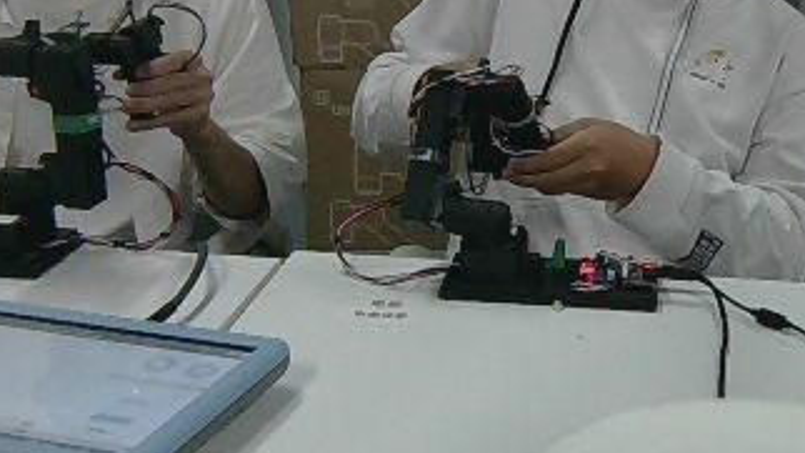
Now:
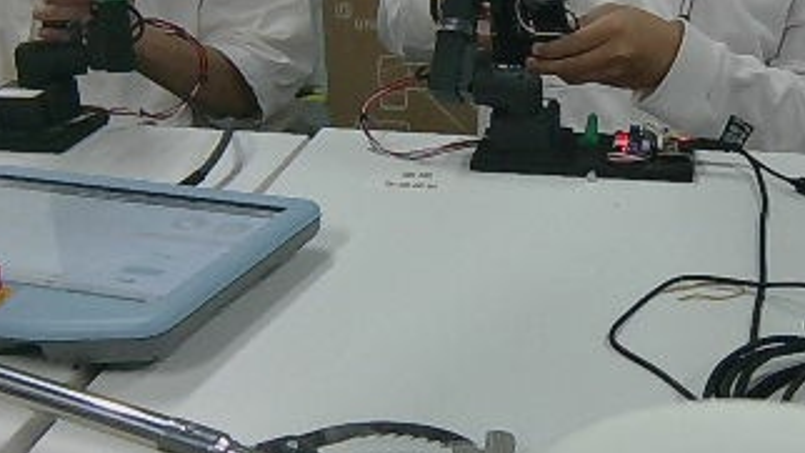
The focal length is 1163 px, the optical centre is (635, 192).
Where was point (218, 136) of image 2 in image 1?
[193, 260]
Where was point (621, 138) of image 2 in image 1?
[587, 266]
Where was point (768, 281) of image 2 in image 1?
hidden
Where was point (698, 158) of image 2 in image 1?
[662, 286]
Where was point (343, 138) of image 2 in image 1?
[316, 261]
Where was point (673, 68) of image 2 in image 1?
[649, 181]
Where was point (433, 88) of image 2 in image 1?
[405, 216]
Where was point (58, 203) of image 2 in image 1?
[31, 342]
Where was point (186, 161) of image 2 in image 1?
[159, 289]
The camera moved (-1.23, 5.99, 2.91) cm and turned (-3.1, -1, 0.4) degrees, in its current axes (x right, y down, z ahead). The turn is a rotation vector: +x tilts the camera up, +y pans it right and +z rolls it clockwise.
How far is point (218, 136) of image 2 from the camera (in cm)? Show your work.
In image 1: (193, 260)
Lens distortion: small
Without the rotation = (193, 260) rotated by (3.1, 1, -0.4) degrees = (217, 200)
Disparity in y = 200 - 136 = 64 px
Pixels from centre = 200 - 192 = 8 px
Depth = (focal length * move down - pixels from centre * move ahead) / disparity = (1163 * 5.99 - 8 * 2.91) / 64 = (6966.37 - 23.28) / 64 = 6943.09 / 64 = 108.5 cm
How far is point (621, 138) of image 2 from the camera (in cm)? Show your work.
In image 1: (587, 266)
Lens distortion: small
Without the rotation = (587, 266) rotated by (3.1, 1, -0.4) degrees = (608, 203)
Disparity in y = 203 - 138 = 65 px
Pixels from centre = 203 - 192 = 11 px
Depth = (focal length * move down - pixels from centre * move ahead) / disparity = (1163 * 5.99 - 11 * 2.91) / 65 = (6966.37 - 32.01) / 65 = 6934.36 / 65 = 106.7 cm
